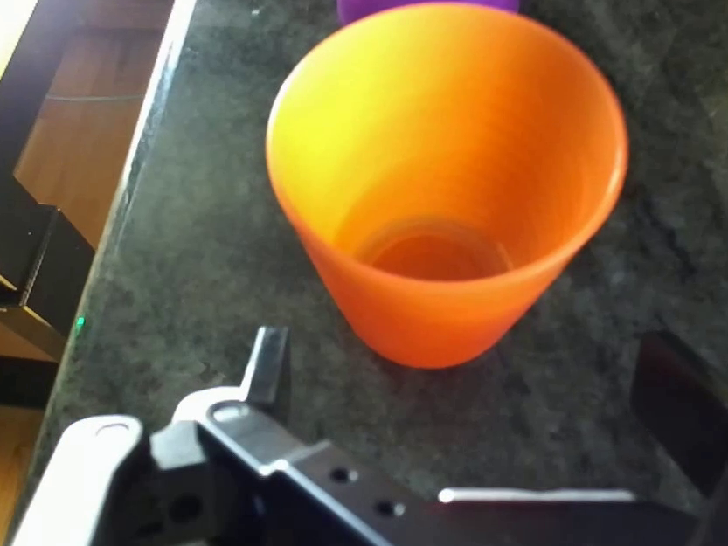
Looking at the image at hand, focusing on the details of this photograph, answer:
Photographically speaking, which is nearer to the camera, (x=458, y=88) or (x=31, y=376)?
(x=458, y=88)

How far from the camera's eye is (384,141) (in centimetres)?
18.7

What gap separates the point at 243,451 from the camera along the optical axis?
10.3cm

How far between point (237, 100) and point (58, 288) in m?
0.411

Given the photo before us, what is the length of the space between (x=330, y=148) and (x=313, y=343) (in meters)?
0.069

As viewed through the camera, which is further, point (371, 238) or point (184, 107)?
point (184, 107)

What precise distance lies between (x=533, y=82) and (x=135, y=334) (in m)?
0.147

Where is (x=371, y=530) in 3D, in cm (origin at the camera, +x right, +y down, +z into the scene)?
(0.1, 3.3, 8.0)

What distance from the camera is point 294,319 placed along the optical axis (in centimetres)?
21.4

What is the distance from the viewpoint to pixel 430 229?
22.3 centimetres

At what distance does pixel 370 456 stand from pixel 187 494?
9.0 cm

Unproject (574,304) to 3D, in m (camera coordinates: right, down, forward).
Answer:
(0.069, 0.010, 0.212)

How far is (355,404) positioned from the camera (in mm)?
201

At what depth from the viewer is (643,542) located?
88 millimetres

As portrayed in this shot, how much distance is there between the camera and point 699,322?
0.682 feet

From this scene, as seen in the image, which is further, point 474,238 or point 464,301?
point 474,238

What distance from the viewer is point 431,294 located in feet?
0.408

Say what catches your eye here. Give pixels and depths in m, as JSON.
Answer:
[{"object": "orange cup", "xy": [432, 319], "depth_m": 0.141}]
